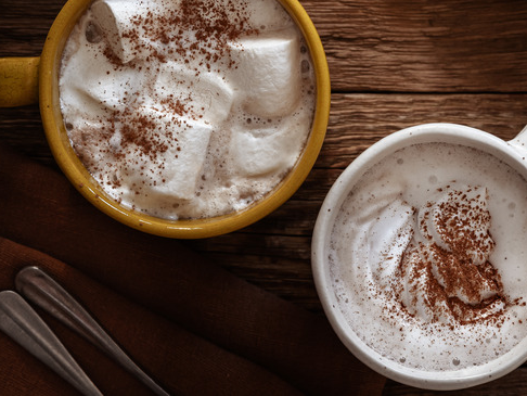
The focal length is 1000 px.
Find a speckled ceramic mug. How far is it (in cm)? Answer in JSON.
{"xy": [46, 90], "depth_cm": 33.3}
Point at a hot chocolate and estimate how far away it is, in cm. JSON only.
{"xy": [188, 91], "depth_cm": 34.1}
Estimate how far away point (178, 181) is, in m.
0.338
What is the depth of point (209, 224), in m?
0.340
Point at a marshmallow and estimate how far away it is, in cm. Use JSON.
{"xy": [165, 156], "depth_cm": 33.7}
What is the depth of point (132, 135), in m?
0.340
